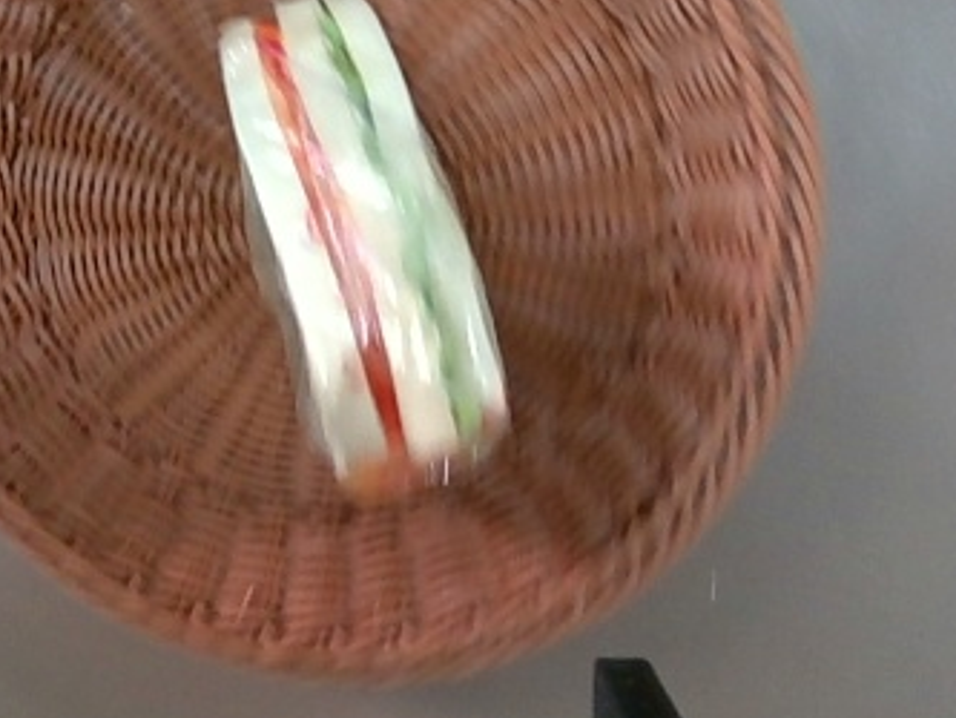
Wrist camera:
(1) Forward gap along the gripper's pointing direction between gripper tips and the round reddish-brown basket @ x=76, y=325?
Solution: 23.9 cm
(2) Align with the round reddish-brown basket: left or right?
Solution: Left
